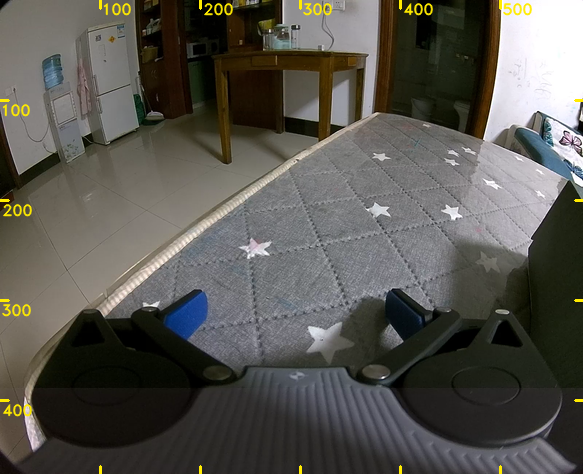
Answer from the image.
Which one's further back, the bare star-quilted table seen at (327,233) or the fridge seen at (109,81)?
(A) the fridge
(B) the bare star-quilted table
A
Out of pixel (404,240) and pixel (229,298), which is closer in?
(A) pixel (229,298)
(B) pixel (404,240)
A
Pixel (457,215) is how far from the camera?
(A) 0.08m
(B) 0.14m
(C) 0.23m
C
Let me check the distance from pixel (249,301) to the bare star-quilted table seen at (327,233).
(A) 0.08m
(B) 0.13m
A
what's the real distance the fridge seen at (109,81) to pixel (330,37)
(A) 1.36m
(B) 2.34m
B
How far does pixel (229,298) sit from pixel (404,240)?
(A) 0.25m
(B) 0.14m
B
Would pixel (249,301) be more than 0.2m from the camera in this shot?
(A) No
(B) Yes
A
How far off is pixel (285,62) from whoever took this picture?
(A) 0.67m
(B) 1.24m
B
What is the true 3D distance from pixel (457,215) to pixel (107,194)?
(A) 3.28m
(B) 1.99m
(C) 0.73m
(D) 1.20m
B
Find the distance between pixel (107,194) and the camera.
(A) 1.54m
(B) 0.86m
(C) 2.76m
A
